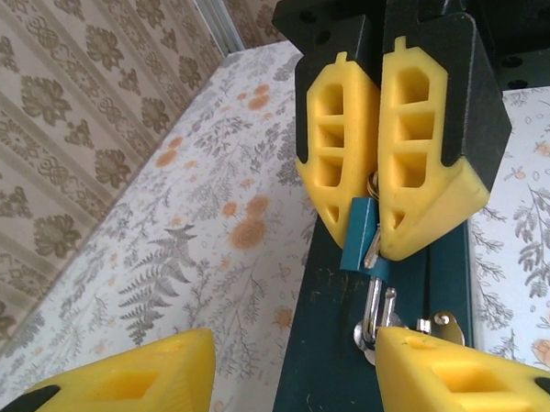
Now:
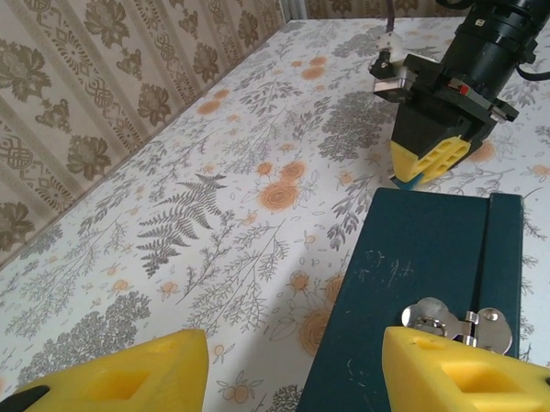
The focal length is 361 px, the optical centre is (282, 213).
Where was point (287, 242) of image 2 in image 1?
[265, 279]
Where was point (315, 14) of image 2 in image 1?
[251, 43]
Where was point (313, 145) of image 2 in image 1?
[272, 175]
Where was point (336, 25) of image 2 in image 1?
[272, 49]
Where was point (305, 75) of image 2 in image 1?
[252, 106]
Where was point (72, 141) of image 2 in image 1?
[36, 225]
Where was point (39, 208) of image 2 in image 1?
[17, 300]
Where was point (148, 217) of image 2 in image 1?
[126, 284]
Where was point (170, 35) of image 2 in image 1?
[112, 97]
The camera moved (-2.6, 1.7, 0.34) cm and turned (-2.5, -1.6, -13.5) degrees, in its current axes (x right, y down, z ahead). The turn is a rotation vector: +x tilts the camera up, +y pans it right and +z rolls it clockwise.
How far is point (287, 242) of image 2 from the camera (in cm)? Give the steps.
Match in image 1: (265, 279)
Lens distortion: small
Without the rotation = (265, 279) rotated by (2.5, 1.6, 13.5) degrees = (262, 258)
Parallax in x = 262 - 287 = -25 px
Pixels from centre = 262 - 282 = -20 px
Depth = (focal length * move right - pixels from centre * move ahead) / parallax = (361 * (-2.6) - (-20) * 0.34) / (-25) = (-938.6 - (-6.8)) / (-25) = -931.8 / (-25) = 37.3 cm
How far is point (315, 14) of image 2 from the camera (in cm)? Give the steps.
Match in image 1: (251, 43)
Lens distortion: small
Without the rotation = (251, 43) rotated by (2.5, 1.6, 13.5) degrees = (304, 22)
Parallax in x = 304 - 315 = -11 px
Pixels from centre = 304 - 282 = 22 px
Depth = (focal length * move right - pixels from centre * move ahead) / parallax = (361 * (-2.6) - 22 * 0.34) / (-11) = (-938.6 - 7.48) / (-11) = -946.08 / (-11) = 86.0 cm
